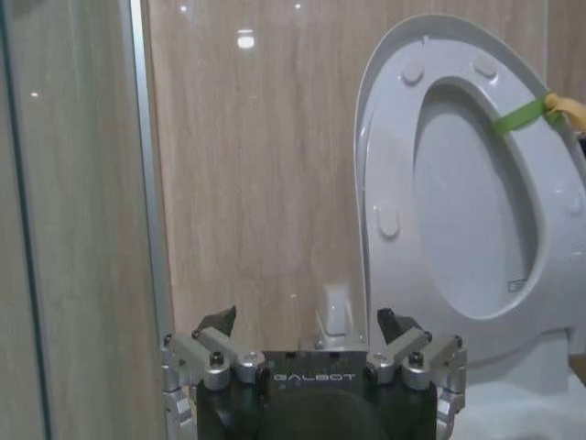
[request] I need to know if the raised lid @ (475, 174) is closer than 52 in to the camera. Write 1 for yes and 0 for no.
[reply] 1
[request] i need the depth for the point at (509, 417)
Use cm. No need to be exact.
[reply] 48 cm.
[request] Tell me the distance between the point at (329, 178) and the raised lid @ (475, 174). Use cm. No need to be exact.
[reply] 35 cm.
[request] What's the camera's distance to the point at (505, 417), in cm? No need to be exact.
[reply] 48 cm.
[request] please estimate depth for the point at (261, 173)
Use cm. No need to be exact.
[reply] 79 cm.
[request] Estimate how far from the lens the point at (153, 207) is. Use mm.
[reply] 709 mm.
